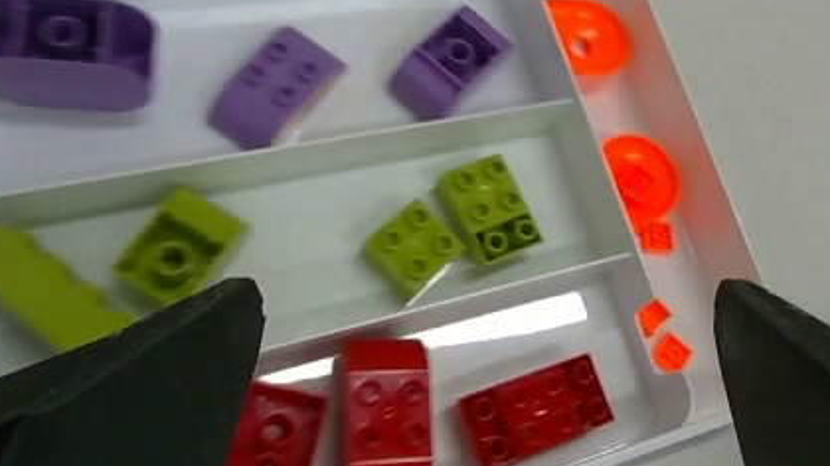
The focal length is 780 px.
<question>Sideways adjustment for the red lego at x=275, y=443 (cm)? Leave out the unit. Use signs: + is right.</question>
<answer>-8.8</answer>
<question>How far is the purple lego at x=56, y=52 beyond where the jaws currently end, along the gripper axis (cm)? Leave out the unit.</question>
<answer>15.3</answer>
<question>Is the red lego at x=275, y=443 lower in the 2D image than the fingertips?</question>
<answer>yes</answer>
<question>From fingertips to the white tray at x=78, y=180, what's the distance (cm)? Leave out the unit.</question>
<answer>21.6</answer>
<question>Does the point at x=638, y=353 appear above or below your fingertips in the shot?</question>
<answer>below</answer>
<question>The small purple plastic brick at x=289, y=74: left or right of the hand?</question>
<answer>left</answer>
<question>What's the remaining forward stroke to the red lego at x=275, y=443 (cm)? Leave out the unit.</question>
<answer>3.3</answer>
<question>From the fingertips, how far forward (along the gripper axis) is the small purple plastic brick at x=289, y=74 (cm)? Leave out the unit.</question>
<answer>18.2</answer>
